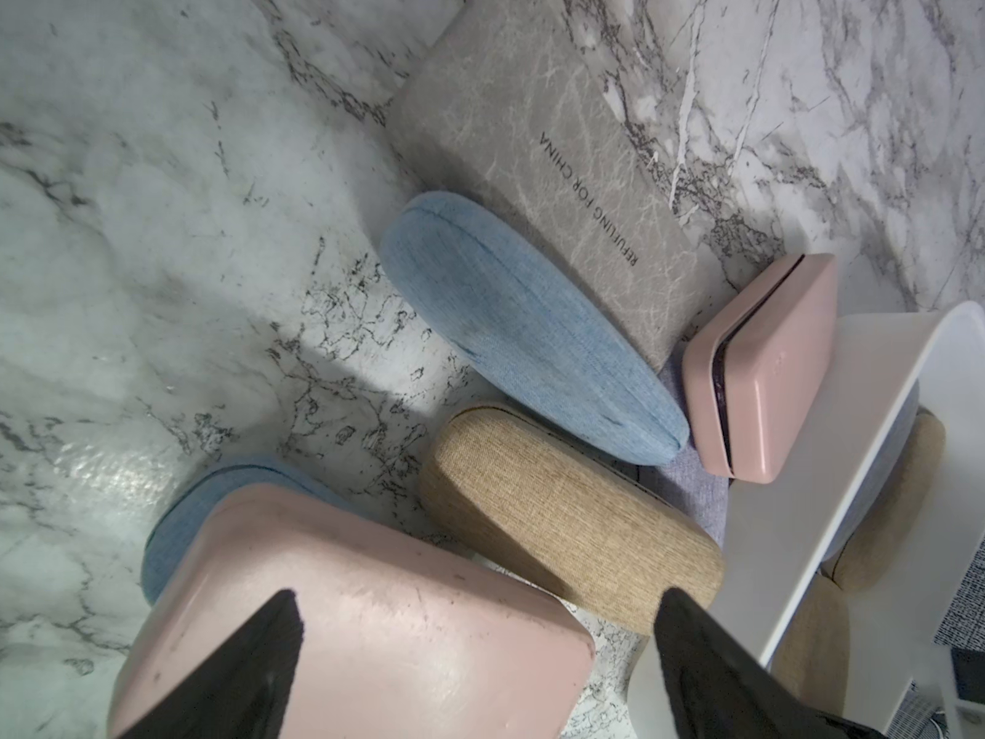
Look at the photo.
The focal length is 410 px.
(1) How much reach is still needed along the approach axis to get level with the pink case @ (759, 355) in inches?
Solution: The approach depth from the fingertips to the pink case @ (759, 355) is about 3.9in.
(2) How much reach is still needed along the approach axis to get level with the light blue fabric case @ (479, 283) in inches?
Solution: The approach depth from the fingertips to the light blue fabric case @ (479, 283) is about 2.7in.
(3) how much to move the arm left or right and up or down so it lines up with the pink case @ (759, 355)
[inches]
Solution: In the plane perpendicular to the gripper's axis, the tool must move to align with the pink case @ (759, 355) by 4.9in to the right and 0.6in up.
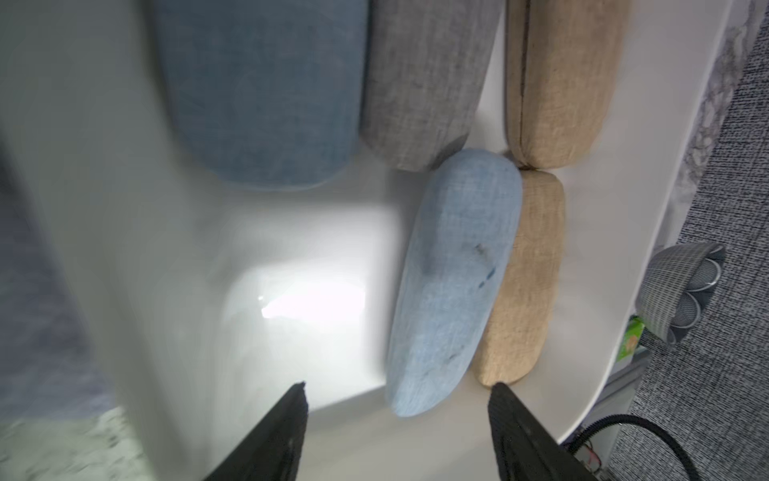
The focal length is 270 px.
(4) How much reach is still needed along the approach axis to get level with the light blue fabric case @ (466, 226) in inches?
Solution: The approach depth from the fingertips to the light blue fabric case @ (466, 226) is about 2.0in.
(5) how much to move the arm left or right and up or down so it lines up with the light blue fabric case @ (466, 226)
[inches]
Solution: In the plane perpendicular to the gripper's axis, the tool must move to align with the light blue fabric case @ (466, 226) by 1.3in to the right and 1.6in up.
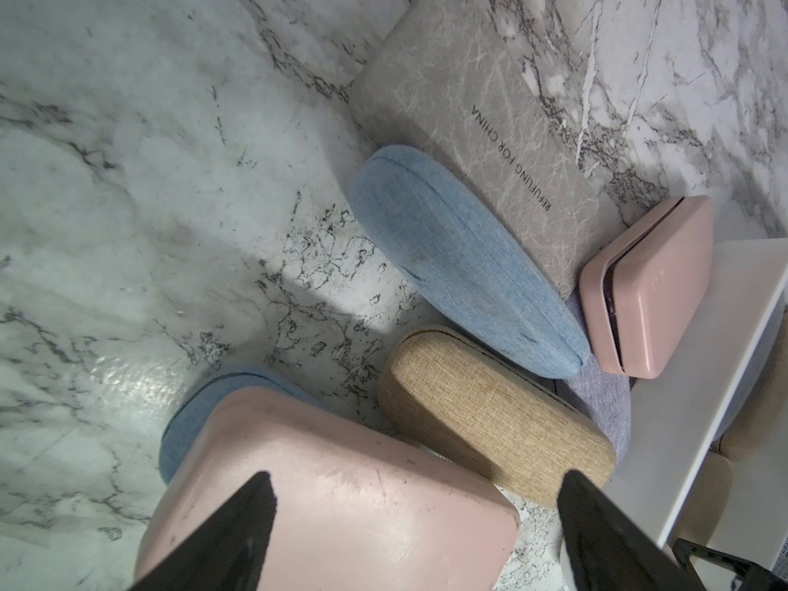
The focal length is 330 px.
(6) How much reach is still needed along the approach axis to get level with the grey case @ (441, 95) in inches?
Solution: The approach depth from the fingertips to the grey case @ (441, 95) is about 4.2in.
(7) how much to move the arm left or right and up or down so it lines up with the grey case @ (441, 95)
[inches]
Solution: In the plane perpendicular to the gripper's axis, the tool must move to align with the grey case @ (441, 95) by 0.6in to the right and 3.9in up.
